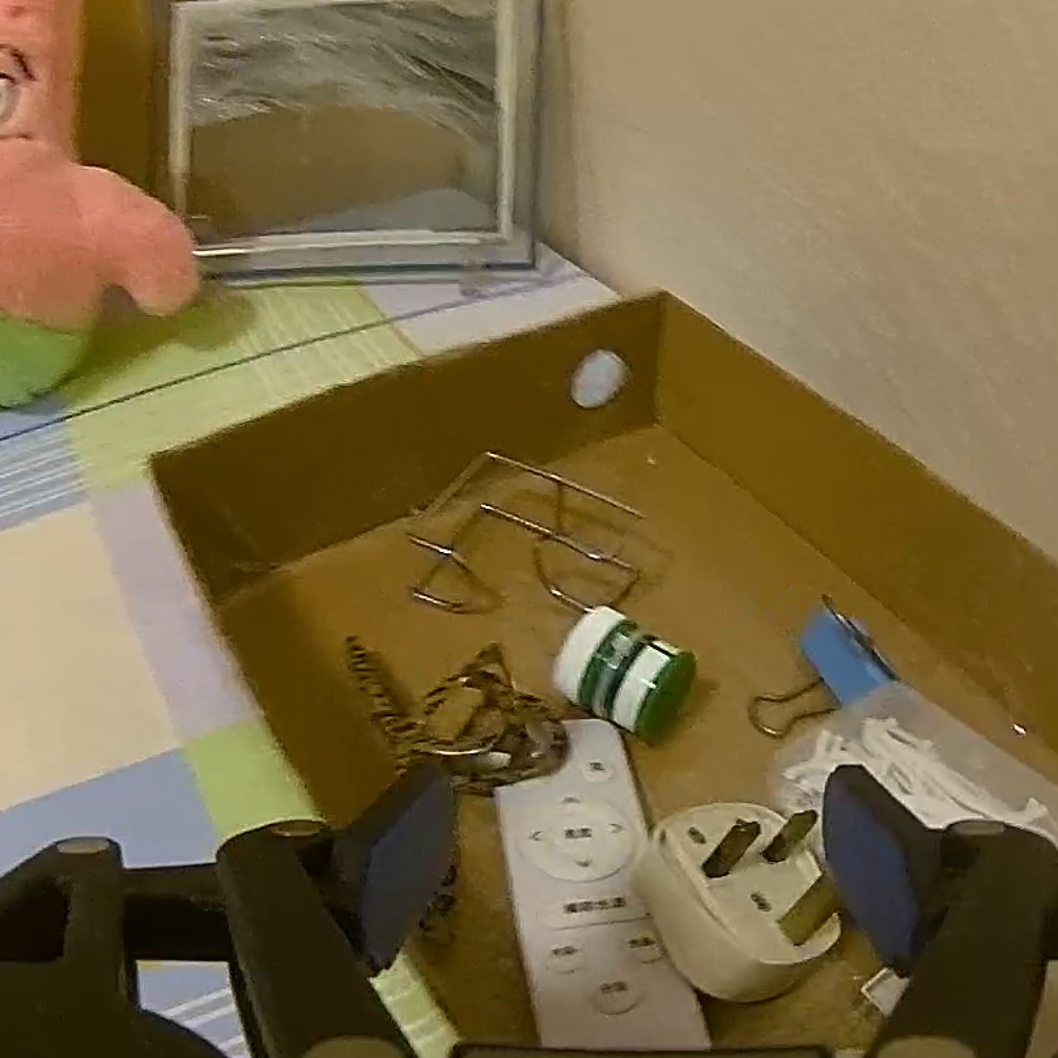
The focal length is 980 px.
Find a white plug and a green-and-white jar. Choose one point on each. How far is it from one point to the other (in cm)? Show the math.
White plug: at (748, 906), depth ≈ 22.4 cm
Green-and-white jar: at (627, 680), depth ≈ 28.2 cm
Difference in the image plane ≈ 5.7 cm
Depth difference = 28.2 - 22.4 = 5.8 cm
Distance = √(difference in the image plane² + depth difference²) = √(5.7² + 5.8²) = 8.1 cm
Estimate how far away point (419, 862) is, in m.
0.112
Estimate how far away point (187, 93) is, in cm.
44.3
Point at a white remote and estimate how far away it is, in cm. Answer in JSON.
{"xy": [585, 893], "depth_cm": 23.7}
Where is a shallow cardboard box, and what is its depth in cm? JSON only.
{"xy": [408, 462], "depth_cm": 35.0}
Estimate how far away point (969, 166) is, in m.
0.321
